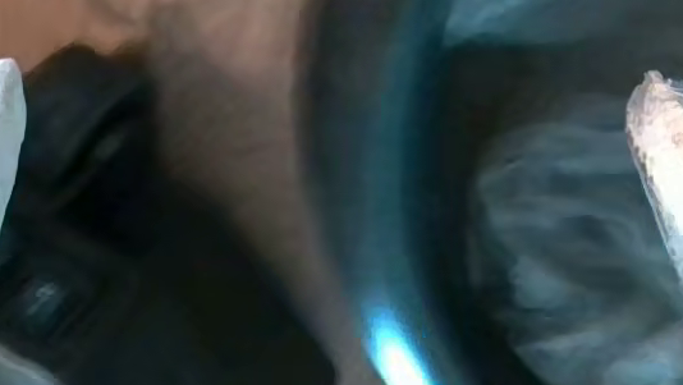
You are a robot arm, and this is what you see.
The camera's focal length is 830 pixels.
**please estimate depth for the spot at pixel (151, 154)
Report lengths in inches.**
around 24.4 inches

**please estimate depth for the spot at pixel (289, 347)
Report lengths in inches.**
around 24.0 inches

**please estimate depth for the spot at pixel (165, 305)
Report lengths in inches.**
around 17.3 inches

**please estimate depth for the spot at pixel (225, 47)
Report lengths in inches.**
around 21.4 inches

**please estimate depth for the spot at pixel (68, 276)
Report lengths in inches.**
around 16.4 inches

